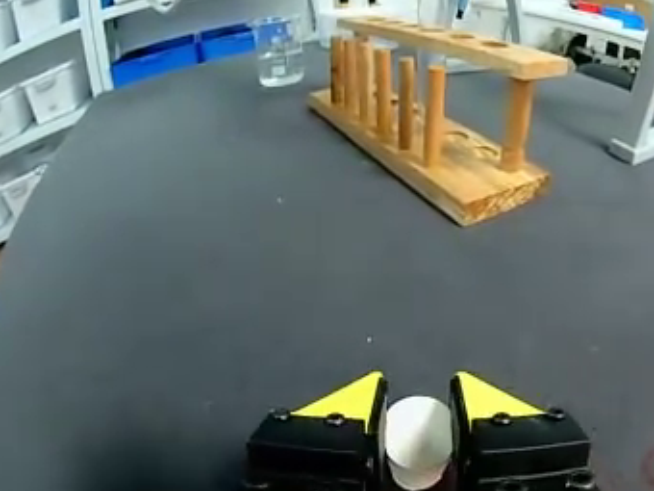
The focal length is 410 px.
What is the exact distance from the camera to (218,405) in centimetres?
13.8

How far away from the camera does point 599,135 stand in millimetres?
285

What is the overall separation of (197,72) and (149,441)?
0.645 metres

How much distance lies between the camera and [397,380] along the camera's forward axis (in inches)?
5.41

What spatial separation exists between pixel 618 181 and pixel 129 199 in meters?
0.349

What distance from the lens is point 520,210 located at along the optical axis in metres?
0.208

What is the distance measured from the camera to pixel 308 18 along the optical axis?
2.165m

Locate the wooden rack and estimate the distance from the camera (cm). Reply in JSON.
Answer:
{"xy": [451, 174], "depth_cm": 22.1}

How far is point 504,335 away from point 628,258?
0.292 ft

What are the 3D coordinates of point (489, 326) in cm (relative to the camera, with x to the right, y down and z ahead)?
(6.3, 3.3, 14.9)

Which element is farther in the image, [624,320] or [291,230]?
[291,230]

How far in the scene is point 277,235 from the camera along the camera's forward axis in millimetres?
217

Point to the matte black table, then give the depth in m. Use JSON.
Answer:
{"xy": [181, 262], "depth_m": 0.208}

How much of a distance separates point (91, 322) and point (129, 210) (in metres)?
0.106

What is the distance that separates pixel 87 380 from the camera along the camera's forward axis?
0.151 metres

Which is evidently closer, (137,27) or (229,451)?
(229,451)

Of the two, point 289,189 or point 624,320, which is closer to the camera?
point 624,320

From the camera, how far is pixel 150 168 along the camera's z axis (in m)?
0.317

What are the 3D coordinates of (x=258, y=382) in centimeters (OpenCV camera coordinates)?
(-2.7, 5.0, 14.5)
